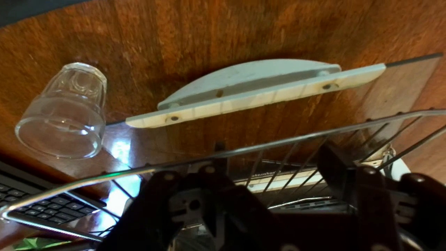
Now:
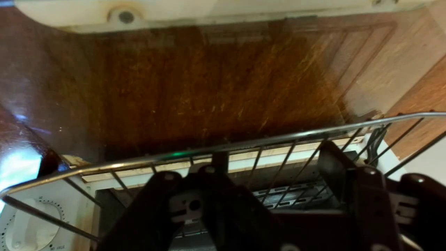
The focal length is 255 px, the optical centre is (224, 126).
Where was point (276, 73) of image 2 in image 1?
[286, 120]
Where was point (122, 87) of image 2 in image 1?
[182, 139]
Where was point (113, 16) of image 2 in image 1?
[168, 119]
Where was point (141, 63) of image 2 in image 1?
[191, 126]
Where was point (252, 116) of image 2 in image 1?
[278, 148]
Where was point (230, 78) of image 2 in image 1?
[252, 127]
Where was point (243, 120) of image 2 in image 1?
[272, 151]
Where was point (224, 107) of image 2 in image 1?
[254, 144]
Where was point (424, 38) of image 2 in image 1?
[412, 81]
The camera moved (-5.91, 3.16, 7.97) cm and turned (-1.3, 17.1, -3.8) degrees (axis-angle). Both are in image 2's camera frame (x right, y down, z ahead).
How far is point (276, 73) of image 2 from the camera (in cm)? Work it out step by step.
Same point in image 1: (286, 120)
Lens distortion: small
Corrected for the turn = (286, 120) rotated by (1.3, -17.1, 3.8) degrees = (209, 116)
Parallax in x = 209 - 276 = -67 px
Pixels from centre = 209 - 224 = -15 px
Depth = (focal length · move right - pixels from centre · move ahead) / parallax = (255 · (-5.91) - (-15) · 7.97) / (-67) = (-1507.05 - (-119.55)) / (-67) = -1387.5 / (-67) = 20.7 cm
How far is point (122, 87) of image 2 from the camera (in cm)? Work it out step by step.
Same point in image 1: (182, 139)
Lens distortion: small
Corrected for the turn = (182, 139) rotated by (1.3, -17.1, 3.8) degrees = (97, 128)
Parallax in y = 128 - 87 = 41 px
Pixels from centre = 128 - 126 = 2 px
Depth = (focal length · move down - pixels from centre · move ahead) / parallax = (255 · 3.16 - 2 · 7.97) / 41 = (805.8 - 15.94) / 41 = 789.86 / 41 = 19.3 cm
